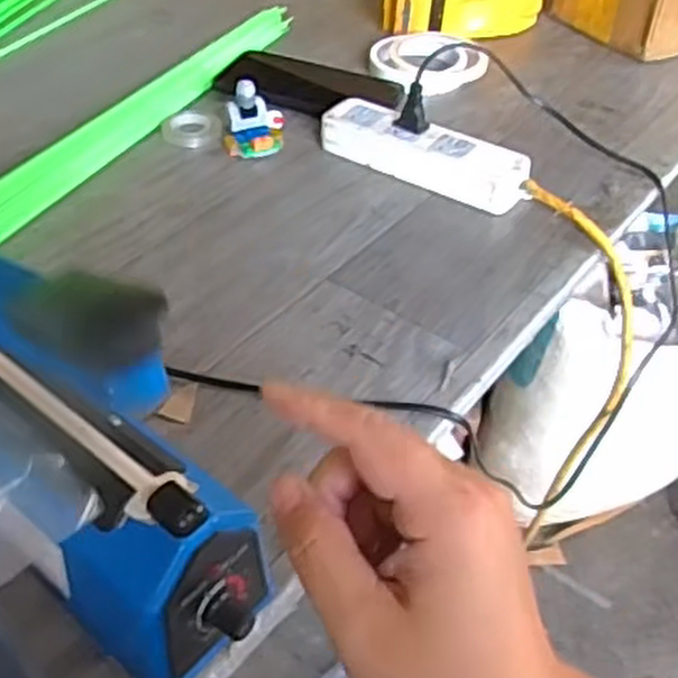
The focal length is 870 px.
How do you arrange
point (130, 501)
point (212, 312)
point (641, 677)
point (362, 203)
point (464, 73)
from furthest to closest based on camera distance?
point (641, 677)
point (464, 73)
point (362, 203)
point (212, 312)
point (130, 501)

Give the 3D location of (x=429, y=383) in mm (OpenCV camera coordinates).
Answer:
(54, 26, 527)

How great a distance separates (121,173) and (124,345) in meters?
0.413

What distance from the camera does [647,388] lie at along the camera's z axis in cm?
121.5

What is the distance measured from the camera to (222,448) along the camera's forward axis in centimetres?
48.7

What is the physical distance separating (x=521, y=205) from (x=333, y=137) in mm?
160

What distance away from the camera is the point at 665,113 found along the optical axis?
0.766 m

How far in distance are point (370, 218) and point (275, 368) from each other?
167 mm

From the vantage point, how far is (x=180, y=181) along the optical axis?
672 millimetres

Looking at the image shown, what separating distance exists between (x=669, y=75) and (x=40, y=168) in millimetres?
577

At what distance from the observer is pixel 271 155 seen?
704 mm

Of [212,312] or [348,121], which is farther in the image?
[348,121]

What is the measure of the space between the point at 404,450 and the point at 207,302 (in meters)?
0.336

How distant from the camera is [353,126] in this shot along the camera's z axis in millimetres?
693

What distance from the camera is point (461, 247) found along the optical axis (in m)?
0.628

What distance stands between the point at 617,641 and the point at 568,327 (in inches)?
17.11

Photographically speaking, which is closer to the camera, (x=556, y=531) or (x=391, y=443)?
(x=391, y=443)

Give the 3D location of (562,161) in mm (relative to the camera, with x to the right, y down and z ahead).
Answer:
(183, -146, 707)

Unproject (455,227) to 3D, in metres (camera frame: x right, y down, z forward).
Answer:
(0.087, -0.084, 0.646)

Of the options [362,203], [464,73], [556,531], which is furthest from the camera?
[556,531]

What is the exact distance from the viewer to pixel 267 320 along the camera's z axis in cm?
56.5

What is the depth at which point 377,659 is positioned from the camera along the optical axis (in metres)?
0.254

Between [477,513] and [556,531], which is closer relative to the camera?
[477,513]
